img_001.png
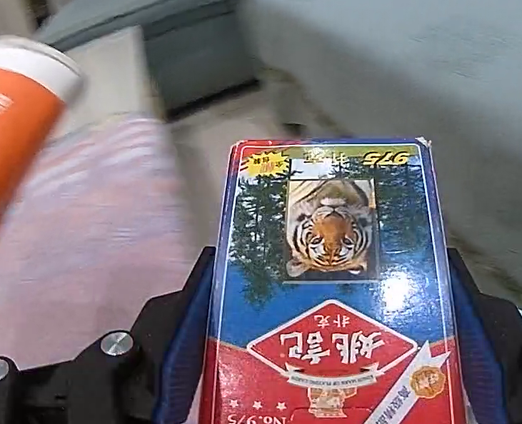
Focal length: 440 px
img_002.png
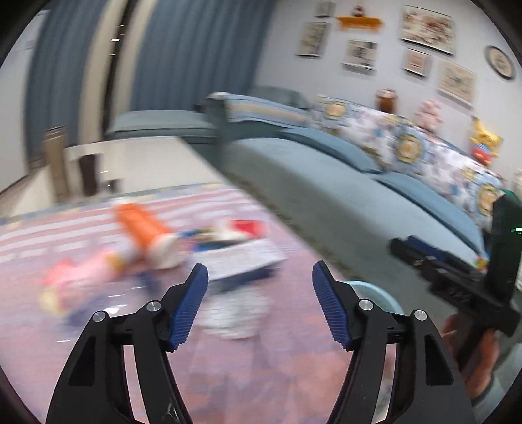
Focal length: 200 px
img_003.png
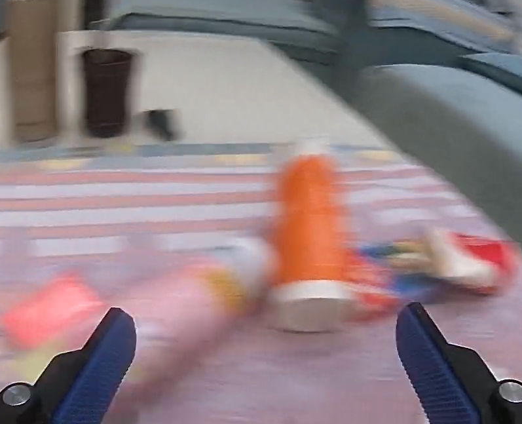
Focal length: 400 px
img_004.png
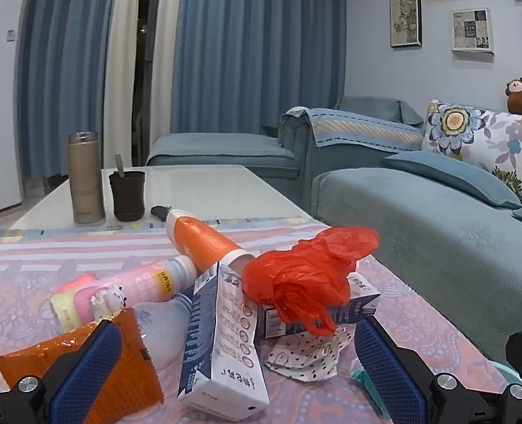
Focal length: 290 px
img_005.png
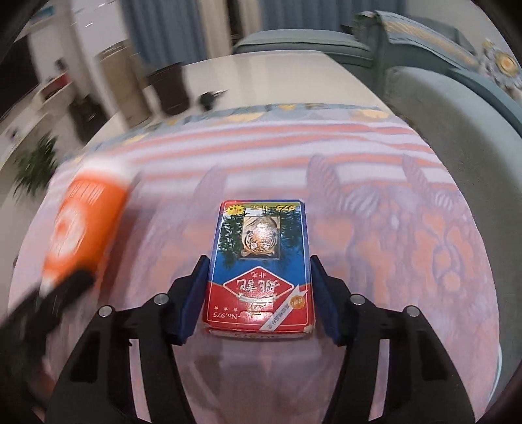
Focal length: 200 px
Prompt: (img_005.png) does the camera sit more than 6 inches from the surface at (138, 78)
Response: Yes

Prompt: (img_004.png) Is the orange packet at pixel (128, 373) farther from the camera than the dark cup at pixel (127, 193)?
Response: No

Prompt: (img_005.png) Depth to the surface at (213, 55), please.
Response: 59.7 inches

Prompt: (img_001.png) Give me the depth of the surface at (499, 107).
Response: 14.5 inches

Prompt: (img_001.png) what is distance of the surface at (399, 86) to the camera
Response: 20.0 inches

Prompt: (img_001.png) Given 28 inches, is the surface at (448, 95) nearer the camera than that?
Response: Yes

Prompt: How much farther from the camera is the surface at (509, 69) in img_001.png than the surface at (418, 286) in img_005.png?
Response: 11.5 inches

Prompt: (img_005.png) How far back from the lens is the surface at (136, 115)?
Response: 12.0 inches

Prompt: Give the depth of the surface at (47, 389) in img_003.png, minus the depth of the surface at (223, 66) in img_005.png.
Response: -17.7 inches

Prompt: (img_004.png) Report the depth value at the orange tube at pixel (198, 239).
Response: 12.8 inches

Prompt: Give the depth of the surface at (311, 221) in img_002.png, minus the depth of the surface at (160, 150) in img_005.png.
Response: 20.2 inches

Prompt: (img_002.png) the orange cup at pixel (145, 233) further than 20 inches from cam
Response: No

